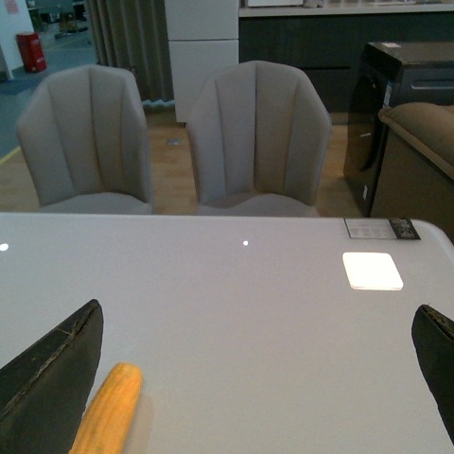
Right now, the corn is 33.9 centimeters from the gripper tips.
